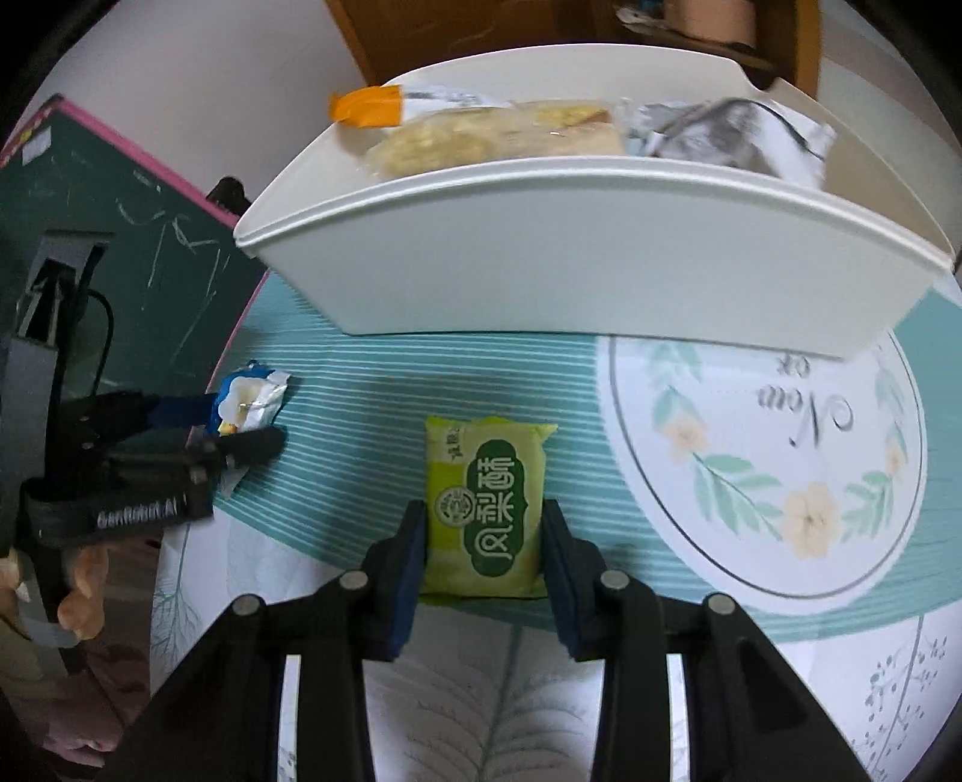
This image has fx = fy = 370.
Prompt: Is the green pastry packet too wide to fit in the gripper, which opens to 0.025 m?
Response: yes

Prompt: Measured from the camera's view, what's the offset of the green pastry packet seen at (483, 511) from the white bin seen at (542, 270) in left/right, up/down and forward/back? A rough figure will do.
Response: left by 0.02 m, down by 0.08 m and back by 0.01 m

